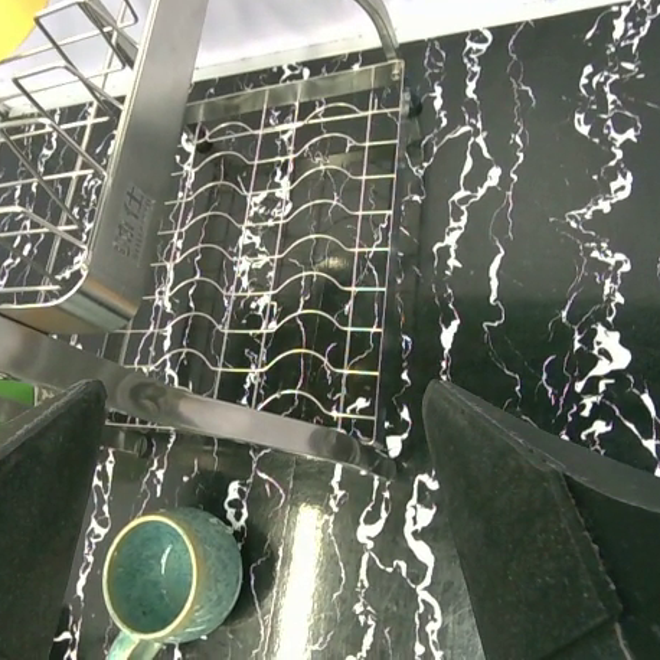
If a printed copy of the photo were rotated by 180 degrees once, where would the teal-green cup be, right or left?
Right
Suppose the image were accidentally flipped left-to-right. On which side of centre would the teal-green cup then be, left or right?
Right
